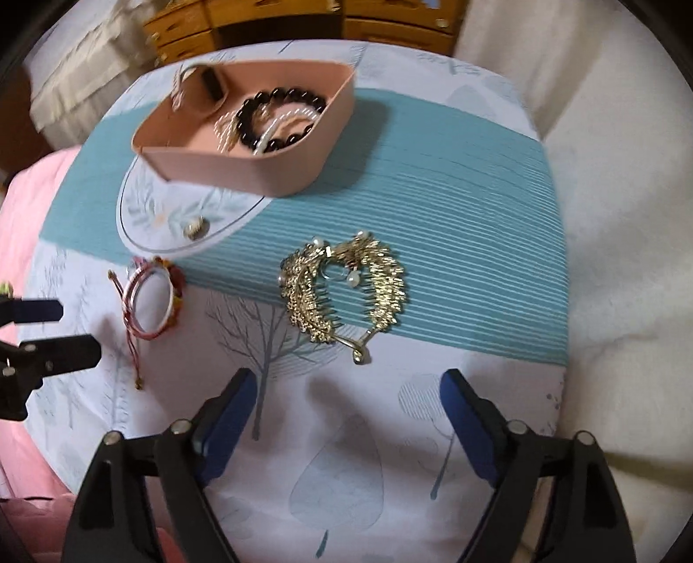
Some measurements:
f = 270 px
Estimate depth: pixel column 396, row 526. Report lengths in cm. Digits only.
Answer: 11.8
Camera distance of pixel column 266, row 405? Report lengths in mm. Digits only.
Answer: 143
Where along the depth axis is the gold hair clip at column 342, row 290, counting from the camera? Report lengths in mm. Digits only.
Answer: 163
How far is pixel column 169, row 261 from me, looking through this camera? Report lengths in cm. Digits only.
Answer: 16.3
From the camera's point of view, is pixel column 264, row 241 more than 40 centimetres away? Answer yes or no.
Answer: no
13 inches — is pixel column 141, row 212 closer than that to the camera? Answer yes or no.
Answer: yes
